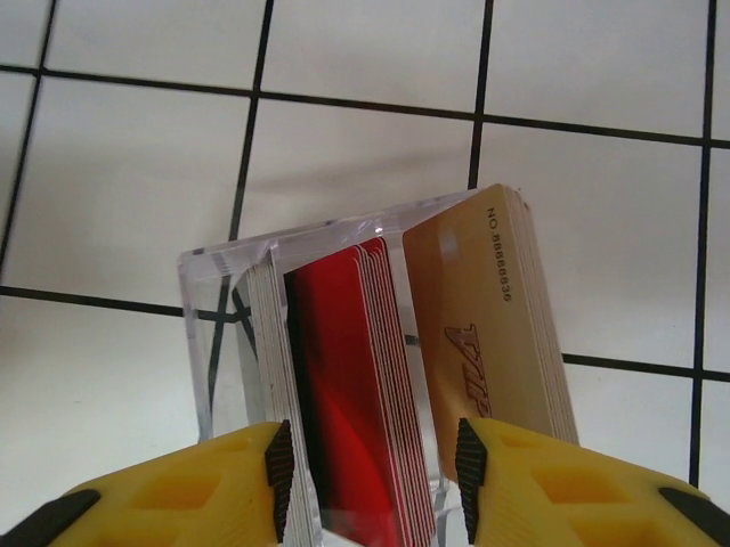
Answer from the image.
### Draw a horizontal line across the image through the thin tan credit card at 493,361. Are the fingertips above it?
no

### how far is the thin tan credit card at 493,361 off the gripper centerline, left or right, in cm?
3.3 right

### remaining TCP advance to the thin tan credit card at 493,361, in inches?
1.3

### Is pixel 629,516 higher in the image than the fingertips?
no

